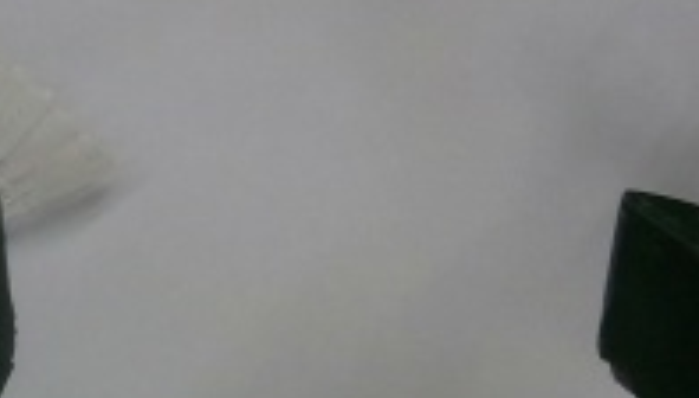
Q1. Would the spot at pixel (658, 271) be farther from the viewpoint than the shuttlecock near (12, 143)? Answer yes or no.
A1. No

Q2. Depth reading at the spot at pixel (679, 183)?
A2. 0.438m

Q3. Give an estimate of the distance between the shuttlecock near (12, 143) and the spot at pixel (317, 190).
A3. 0.131m

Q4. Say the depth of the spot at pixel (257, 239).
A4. 0.320m

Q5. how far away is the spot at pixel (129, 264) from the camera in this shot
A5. 0.292m

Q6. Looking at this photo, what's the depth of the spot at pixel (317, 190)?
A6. 0.341m

